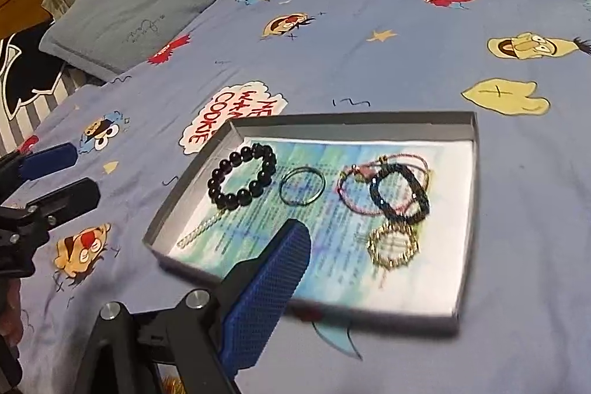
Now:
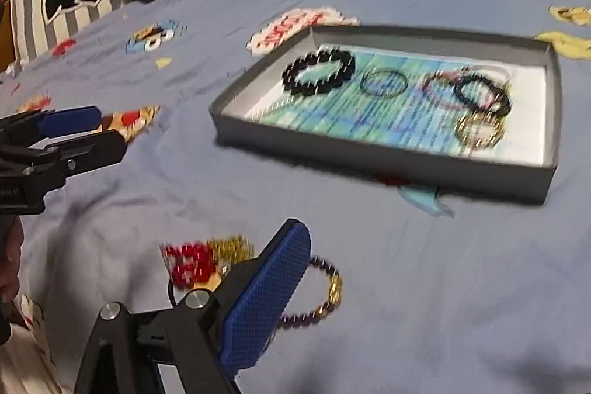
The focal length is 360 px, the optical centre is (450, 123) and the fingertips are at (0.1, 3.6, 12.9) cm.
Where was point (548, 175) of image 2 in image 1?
[454, 317]
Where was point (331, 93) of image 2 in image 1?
[252, 203]
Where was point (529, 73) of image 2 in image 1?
[454, 152]
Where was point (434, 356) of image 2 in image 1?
out of view
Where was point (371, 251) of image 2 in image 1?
out of view
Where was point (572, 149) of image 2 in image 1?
[494, 263]
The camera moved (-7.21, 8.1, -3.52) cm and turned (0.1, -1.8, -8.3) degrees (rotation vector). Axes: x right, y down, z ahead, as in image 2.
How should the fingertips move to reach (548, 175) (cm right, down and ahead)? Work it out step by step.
Match in image 1: (454, 317)
Lens distortion: too large to triangulate
Depth by eye ≈ 22.0 cm
Right of the camera ≈ 6.2 cm
Down from the camera ≈ 3.3 cm
Offset = (right, down, depth) − fingertips = (6.2, 3.3, 22.0) − (0.1, 3.6, 12.9) = (6.1, -0.3, 9.1) cm
Would closing now pinch that exact spot? no
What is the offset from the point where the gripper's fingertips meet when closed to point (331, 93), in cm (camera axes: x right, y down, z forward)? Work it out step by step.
Match in image 1: (252, 203)
Lens distortion: too large to triangulate
Depth by eye ≈ 34.7 cm
Right of the camera ≈ -11.9 cm
Down from the camera ≈ -3.1 cm
Offset = (right, down, depth) − fingertips = (-11.9, -3.1, 34.7) − (0.1, 3.6, 12.9) = (-12.0, -6.7, 21.8) cm
Would closing now pinch that exact spot? no
